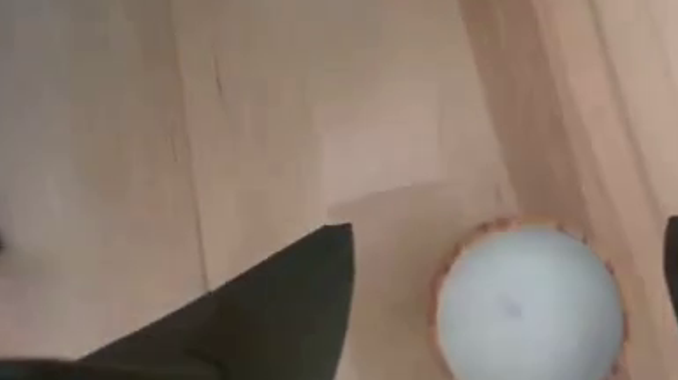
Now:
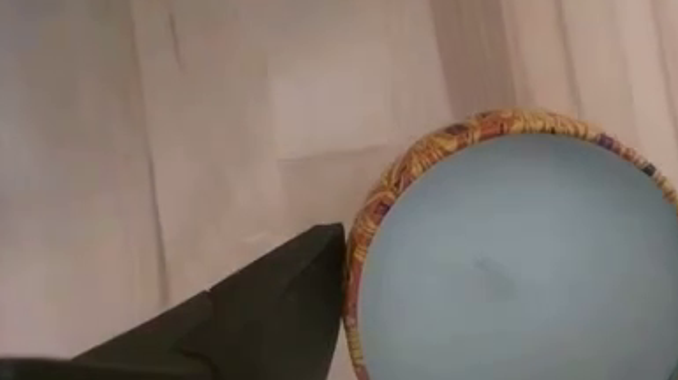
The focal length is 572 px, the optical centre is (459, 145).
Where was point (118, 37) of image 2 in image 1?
[168, 95]
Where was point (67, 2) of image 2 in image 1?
[120, 66]
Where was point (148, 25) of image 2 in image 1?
[196, 82]
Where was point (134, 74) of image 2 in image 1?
[183, 130]
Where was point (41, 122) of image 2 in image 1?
[92, 183]
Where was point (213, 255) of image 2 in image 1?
hidden
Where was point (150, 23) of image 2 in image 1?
[198, 80]
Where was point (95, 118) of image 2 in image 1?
[145, 176]
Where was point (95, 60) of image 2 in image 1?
[146, 119]
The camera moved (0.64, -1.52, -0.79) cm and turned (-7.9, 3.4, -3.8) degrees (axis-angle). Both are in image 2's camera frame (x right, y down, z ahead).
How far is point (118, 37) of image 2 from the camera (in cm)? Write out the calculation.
In image 1: (168, 95)
Lens distortion: small
Without the rotation = (168, 95) rotated by (7.9, -3.4, 3.8) degrees = (123, -11)
Disparity in y = -11 - 37 = -48 px
Pixels from centre = -11 - 145 = -156 px
Depth = (focal length · move down - pixels from centre · move ahead) / disparity = (572 · (-1.52) - (-156) · (-0.79)) / (-48) = (-869.44 - 123.24) / (-48) = -992.68 / (-48) = 20.7 cm
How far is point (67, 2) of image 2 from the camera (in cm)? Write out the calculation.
In image 1: (120, 66)
Lens distortion: small
Without the rotation = (120, 66) rotated by (7.9, -3.4, 3.8) degrees = (69, -47)
Disparity in y = -47 - 2 = -49 px
Pixels from centre = -47 - 145 = -192 px
Depth = (focal length · move down - pixels from centre · move ahead) / disparity = (572 · (-1.52) - (-192) · (-0.79)) / (-49) = (-869.44 - 151.68) / (-49) = -1021.12 / (-49) = 20.8 cm
